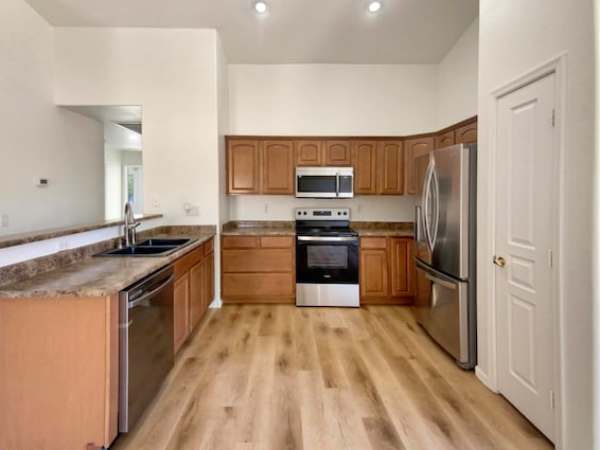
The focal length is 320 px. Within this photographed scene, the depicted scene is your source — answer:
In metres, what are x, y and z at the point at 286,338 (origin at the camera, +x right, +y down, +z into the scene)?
(-0.13, 1.07, 3.01)

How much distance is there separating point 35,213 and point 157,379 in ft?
8.35

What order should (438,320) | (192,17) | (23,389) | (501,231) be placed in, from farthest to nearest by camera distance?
(192,17), (438,320), (501,231), (23,389)

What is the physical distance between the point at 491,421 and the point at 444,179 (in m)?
1.72

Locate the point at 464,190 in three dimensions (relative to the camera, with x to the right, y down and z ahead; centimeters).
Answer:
(125, -27, 248)

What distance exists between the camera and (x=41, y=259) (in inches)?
68.9

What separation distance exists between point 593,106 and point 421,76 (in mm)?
3503

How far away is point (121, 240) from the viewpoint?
2.62 m

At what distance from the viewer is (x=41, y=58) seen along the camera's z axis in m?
3.33

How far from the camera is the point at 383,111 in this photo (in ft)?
15.1

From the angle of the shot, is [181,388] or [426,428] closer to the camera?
[426,428]

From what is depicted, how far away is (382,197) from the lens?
460 cm

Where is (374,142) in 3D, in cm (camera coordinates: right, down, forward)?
(98, -109, 426)

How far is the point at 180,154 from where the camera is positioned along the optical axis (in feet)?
12.0

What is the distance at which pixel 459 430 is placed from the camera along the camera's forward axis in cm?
183

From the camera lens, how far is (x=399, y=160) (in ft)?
14.0

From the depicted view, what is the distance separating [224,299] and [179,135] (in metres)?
2.01

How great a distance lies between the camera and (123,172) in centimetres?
787

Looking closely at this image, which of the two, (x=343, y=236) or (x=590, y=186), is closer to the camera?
(x=590, y=186)

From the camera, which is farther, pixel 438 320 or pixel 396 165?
pixel 396 165

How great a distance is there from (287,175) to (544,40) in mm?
2882

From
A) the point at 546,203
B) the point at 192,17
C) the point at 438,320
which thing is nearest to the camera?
the point at 546,203

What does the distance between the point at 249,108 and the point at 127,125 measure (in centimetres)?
199
